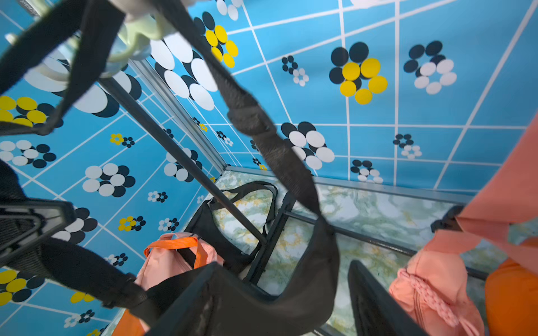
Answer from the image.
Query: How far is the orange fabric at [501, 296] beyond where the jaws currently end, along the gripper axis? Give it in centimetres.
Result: 7.5 centimetres
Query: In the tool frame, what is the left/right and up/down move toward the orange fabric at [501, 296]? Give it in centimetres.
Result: Right by 26.7 centimetres, down by 14.8 centimetres
